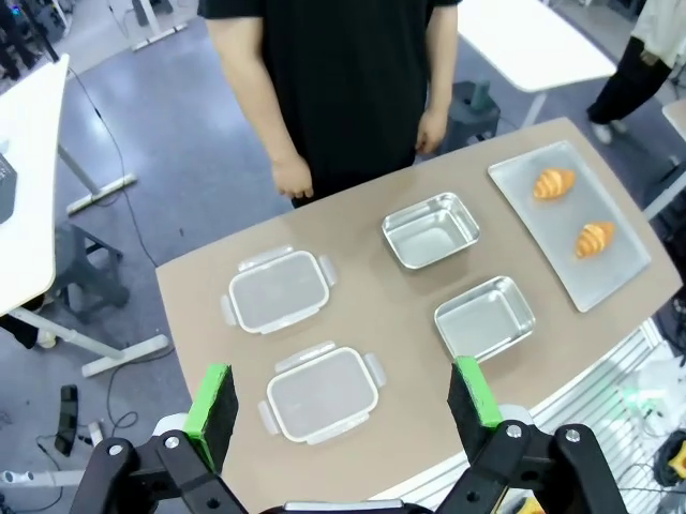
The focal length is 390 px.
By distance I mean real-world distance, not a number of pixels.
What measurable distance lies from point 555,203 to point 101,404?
196.1cm

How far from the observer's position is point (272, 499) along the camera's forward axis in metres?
0.61

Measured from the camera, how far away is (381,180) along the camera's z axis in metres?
0.87

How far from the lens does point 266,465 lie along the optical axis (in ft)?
2.09

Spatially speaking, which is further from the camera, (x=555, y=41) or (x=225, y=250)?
(x=555, y=41)

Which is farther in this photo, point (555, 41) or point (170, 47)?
point (170, 47)

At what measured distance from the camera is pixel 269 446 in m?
0.65

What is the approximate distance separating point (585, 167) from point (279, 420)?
97.4 centimetres

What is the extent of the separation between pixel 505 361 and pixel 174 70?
272.0 cm

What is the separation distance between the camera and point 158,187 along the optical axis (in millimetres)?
1952

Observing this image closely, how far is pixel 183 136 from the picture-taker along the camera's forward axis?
2088mm

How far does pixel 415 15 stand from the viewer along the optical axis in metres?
0.63

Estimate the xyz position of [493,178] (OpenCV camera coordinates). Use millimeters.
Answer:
(361, -202, 869)

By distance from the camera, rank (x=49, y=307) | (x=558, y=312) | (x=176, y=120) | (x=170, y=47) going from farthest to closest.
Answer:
(x=170, y=47) > (x=176, y=120) > (x=49, y=307) > (x=558, y=312)

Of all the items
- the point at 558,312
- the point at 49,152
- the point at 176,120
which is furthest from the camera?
the point at 176,120

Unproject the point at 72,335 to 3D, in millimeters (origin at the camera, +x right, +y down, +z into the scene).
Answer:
(-1026, 277, 1210)

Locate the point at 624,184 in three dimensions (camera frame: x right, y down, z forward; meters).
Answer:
(1.771, -0.492, 1.962)

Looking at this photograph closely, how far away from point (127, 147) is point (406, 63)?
203.3 cm

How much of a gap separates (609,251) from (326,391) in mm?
742

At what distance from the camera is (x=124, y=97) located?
226.1 centimetres

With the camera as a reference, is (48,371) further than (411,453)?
Yes

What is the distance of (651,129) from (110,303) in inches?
147.44

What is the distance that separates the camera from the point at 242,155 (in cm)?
200.7
